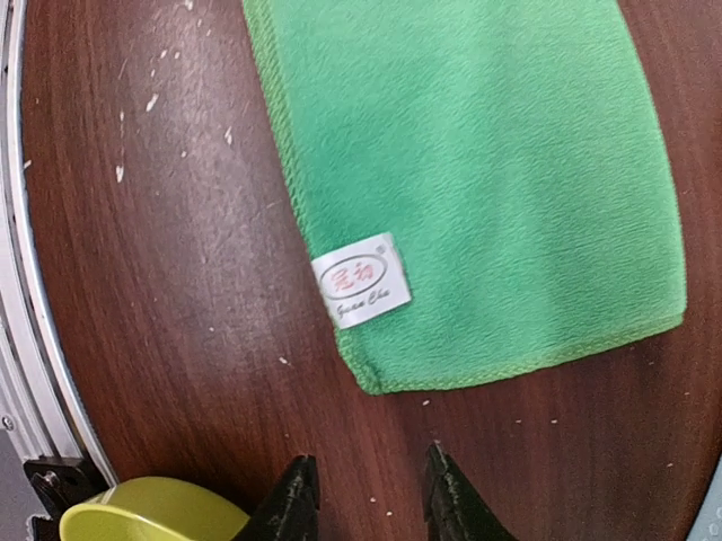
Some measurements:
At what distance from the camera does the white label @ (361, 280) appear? ~0.132 m
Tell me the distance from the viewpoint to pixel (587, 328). ~0.138 m
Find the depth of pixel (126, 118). ~0.132 m
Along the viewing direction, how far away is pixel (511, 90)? ~0.127 m
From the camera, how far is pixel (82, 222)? ~0.138 m
